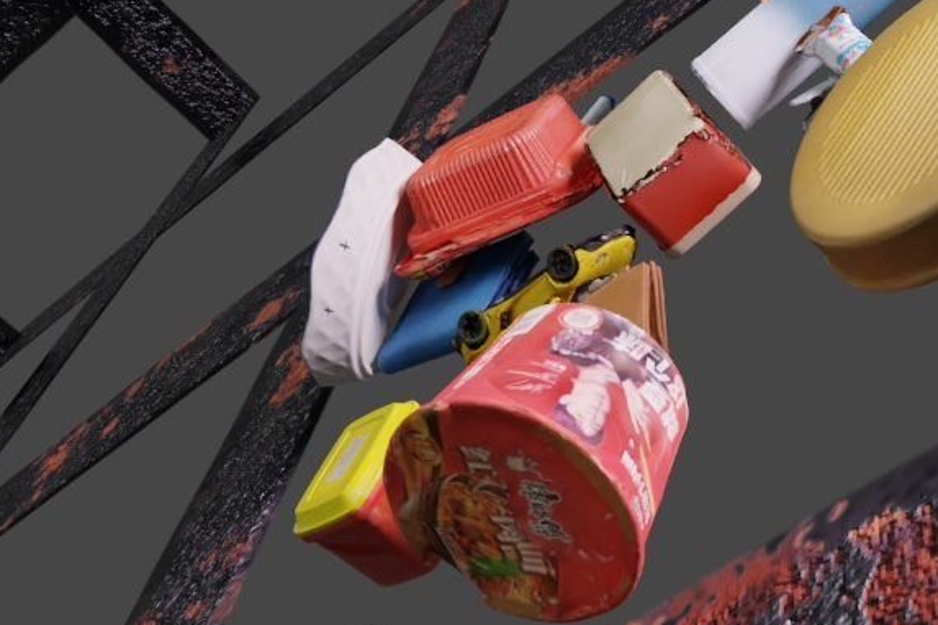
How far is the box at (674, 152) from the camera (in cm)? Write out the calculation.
Edge pixels: (616, 106), (721, 222)
Physical span ≈ 11.0 cm
Span in the image = √((721 - 616)² + (222 - 106)²) = 156 px
Focal length ≈ 1500 px
Depth = focal length × physical span / span in the image = 1500 × 11.0 / 156 = 105.8 cm
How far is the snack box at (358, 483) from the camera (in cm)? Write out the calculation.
Edge pixels: (388, 403), (388, 586)
Physical span ≈ 11.2 cm
Span in the image = 586 - 403 = 183 px
Depth = focal length × physical span / span in the image = 1500 × 11.2 / 183 = 91.8 cm
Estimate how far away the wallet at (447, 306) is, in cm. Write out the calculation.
Edge pixels: (382, 372), (526, 231)
Physical span ≈ 16.0 cm
Span in the image = √((526 - 382)² + (372 - 231)²) = 202 px
Depth = focal length × physical span / span in the image = 1500 × 16.0 / 202 = 118.8 cm
